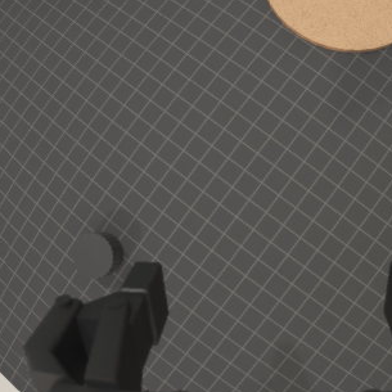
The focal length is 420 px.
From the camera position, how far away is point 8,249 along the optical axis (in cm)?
25.9

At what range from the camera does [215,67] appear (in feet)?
0.779

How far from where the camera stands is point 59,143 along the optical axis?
254mm

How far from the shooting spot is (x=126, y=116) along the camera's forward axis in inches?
9.70

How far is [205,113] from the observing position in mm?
237

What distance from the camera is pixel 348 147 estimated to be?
220 mm

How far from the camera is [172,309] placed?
0.235 metres

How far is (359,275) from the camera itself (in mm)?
216
